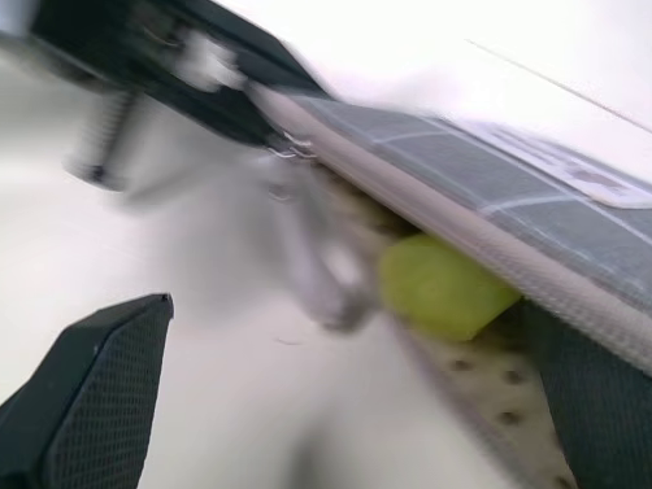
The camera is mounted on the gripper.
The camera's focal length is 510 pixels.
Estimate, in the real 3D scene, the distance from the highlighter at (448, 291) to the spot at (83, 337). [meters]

approx 0.066 m

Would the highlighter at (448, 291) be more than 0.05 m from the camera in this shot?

yes

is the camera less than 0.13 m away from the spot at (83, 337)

yes

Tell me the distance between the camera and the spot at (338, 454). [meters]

0.141 m.

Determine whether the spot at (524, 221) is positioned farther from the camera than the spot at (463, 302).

no

